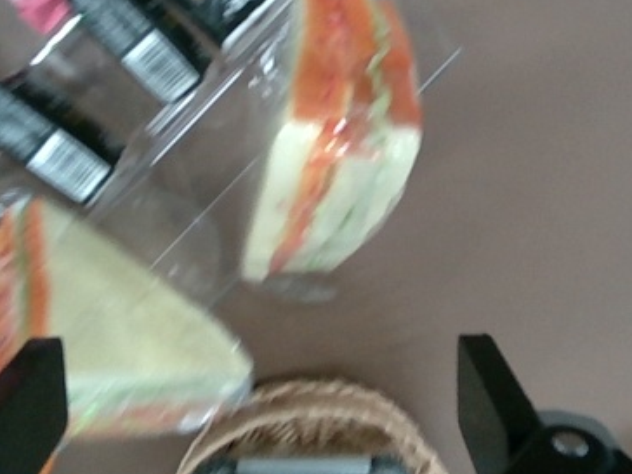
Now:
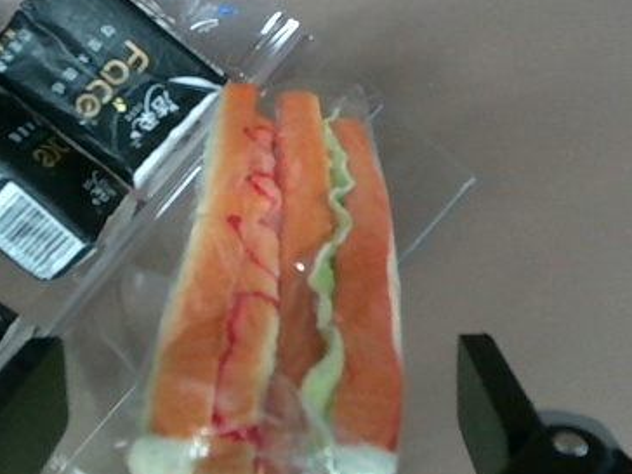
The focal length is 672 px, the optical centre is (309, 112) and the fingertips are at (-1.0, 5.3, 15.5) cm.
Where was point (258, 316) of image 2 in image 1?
[341, 83]
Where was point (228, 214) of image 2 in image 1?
[318, 36]
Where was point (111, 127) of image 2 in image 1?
[212, 6]
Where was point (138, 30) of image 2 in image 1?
out of view
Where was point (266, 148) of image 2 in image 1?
[335, 7]
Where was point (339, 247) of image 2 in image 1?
[383, 56]
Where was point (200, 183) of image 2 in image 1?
[287, 33]
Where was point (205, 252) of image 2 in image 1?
[307, 53]
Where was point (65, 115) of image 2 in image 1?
out of view
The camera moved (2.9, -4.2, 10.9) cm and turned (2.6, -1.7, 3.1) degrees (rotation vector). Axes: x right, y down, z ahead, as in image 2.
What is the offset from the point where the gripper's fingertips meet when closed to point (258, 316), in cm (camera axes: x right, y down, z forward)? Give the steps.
Match in image 1: (341, 83)
Lens distortion: small
With the camera's turn undone = (341, 83) rotated by (-2.6, 1.7, -3.1) degrees = (360, 111)
Disparity in y = 111 - 316 = -205 px
Pixels from centre = 111 - 112 = -1 px
Depth = (focal length * move down - pixels from centre * move ahead) / disparity = (672 * (-4.2) - (-1) * 10.9) / (-205) = (-2822.4 - (-10.9)) / (-205) = -2811.5 / (-205) = 13.7 cm
Right of the camera = (x - centre x) * depth / focal length = (258 - 309) * 13.7 / 672 = -1.0 cm
Down from the camera = (y - centre y) * depth / focal length = (316 - 112) * 13.7 / 672 = 4.2 cm
From the fingertips = (right, down, depth) - fingertips = (-1.0, 4.2, 13.7) - (-1.0, 5.3, 15.5) = (0.0, -1.1, -1.8) cm
Between the fingers? maybe
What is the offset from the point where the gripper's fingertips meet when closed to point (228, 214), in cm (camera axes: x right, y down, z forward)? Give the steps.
Match in image 1: (318, 36)
Lens distortion: small
With the camera's turn undone = (318, 36) rotated by (-2.6, 1.7, -3.1) degrees = (335, 66)
Disparity in y = 66 - 214 = -148 px
Pixels from centre = 66 - 112 = -46 px
Depth = (focal length * move down - pixels from centre * move ahead) / disparity = (672 * (-4.2) - (-46) * 10.9) / (-148) = (-2822.4 - (-501.4)) / (-148) = -2321 / (-148) = 15.7 cm
Right of the camera = (x - centre x) * depth / focal length = (228 - 309) * 15.7 / 672 = -1.9 cm
Down from the camera = (y - centre y) * depth / focal length = (214 - 112) * 15.7 / 672 = 2.4 cm
From the fingertips = (right, down, depth) - fingertips = (-1.9, 2.4, 15.7) - (-1.0, 5.3, 15.5) = (-0.9, -2.9, 0.2) cm
Between the fingers? no
